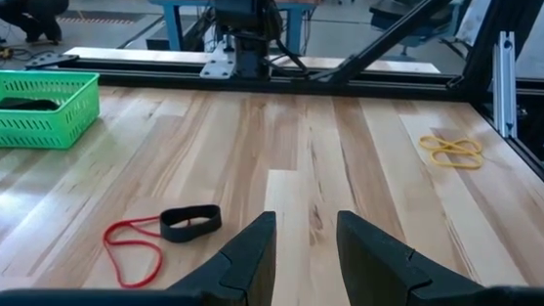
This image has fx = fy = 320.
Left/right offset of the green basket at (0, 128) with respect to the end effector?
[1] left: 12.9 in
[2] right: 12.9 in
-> 1
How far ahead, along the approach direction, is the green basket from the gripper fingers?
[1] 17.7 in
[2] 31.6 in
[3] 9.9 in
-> 3
